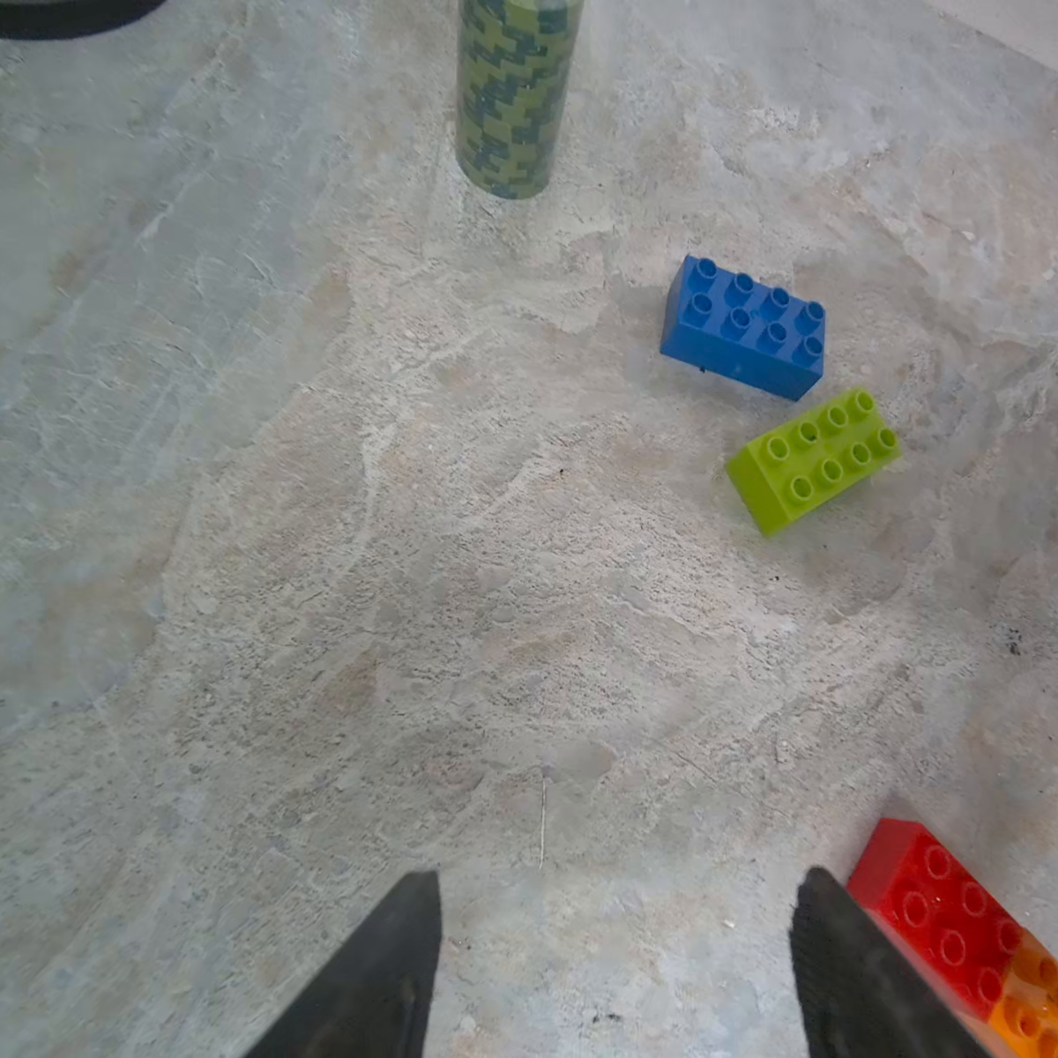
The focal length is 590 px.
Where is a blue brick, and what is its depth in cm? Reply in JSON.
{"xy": [738, 328], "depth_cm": 22.2}
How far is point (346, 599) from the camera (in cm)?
17.8
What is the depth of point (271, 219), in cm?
20.6
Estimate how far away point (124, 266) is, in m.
0.188
